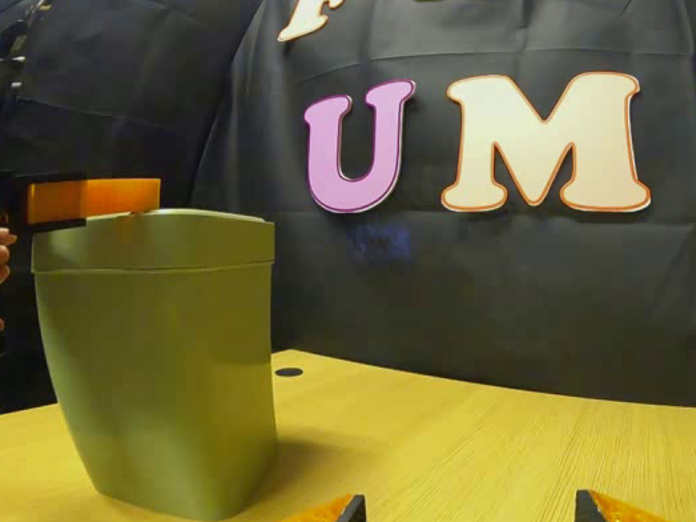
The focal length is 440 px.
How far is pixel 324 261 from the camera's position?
918 millimetres

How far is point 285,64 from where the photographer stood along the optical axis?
43.04 inches

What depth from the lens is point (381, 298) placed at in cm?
82.0

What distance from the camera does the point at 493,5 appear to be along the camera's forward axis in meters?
0.72

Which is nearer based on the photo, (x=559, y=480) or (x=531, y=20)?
(x=559, y=480)

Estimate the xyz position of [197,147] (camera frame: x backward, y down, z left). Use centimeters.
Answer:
(-113.0, -37.3, 45.5)

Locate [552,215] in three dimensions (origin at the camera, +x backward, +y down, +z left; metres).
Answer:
(-0.615, -0.091, -0.321)

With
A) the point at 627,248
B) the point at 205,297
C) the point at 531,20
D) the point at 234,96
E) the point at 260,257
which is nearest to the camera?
the point at 205,297

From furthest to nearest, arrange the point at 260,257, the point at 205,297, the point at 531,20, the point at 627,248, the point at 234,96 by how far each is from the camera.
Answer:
the point at 234,96, the point at 531,20, the point at 627,248, the point at 260,257, the point at 205,297

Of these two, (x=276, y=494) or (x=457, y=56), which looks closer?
(x=276, y=494)

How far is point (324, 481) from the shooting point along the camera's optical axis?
0.37 m

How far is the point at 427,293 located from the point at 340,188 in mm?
328

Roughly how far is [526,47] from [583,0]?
187 millimetres

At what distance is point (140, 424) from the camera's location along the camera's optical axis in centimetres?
28.0

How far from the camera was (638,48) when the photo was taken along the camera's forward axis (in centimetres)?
52.8

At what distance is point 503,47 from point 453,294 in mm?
564

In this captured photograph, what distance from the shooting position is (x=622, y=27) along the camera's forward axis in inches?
21.53

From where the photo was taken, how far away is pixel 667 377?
478 millimetres

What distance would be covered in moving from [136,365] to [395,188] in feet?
2.09

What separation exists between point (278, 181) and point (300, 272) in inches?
10.46

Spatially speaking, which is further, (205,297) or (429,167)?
(429,167)

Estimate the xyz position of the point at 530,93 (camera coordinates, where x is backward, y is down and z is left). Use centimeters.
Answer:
(-65.2, -35.2, -29.8)

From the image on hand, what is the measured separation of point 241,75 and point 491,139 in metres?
0.86
